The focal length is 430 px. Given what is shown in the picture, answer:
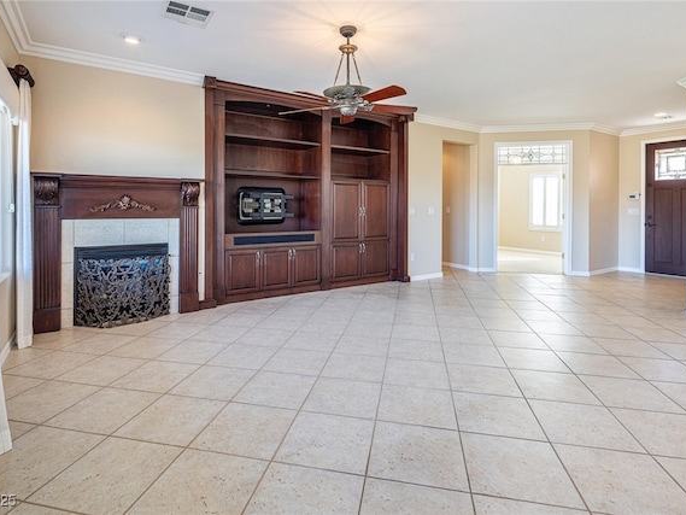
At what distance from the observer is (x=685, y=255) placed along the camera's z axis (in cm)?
753

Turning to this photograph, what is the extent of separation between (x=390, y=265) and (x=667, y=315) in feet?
11.8

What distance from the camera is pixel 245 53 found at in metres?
4.20

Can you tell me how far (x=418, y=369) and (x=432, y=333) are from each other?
38.2 inches

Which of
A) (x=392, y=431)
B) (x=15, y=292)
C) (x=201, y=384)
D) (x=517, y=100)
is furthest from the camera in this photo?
(x=517, y=100)

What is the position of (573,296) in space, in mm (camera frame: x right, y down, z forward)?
(3142, 528, 5874)

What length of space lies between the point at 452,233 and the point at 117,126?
637 centimetres

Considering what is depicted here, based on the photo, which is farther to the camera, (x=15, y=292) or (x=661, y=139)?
(x=661, y=139)

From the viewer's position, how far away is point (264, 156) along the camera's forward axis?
19.8 ft

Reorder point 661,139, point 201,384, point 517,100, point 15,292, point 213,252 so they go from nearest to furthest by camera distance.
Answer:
point 201,384
point 15,292
point 213,252
point 517,100
point 661,139

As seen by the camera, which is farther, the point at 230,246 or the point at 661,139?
the point at 661,139

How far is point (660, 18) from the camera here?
11.5ft

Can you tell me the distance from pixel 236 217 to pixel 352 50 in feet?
8.89

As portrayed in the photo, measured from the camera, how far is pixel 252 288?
545 cm

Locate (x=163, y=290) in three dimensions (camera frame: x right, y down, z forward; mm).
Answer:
(-1951, 354, 4572)

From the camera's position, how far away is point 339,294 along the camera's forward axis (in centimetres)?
585

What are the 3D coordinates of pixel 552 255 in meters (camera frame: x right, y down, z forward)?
(5.34, -0.06, 10.94)

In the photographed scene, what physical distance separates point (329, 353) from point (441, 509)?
6.06 feet

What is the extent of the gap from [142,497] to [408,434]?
124 cm

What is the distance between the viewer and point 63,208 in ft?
13.2

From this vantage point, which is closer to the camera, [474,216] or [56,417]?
[56,417]

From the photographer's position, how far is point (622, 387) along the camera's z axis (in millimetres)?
2778

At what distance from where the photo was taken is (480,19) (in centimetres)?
349
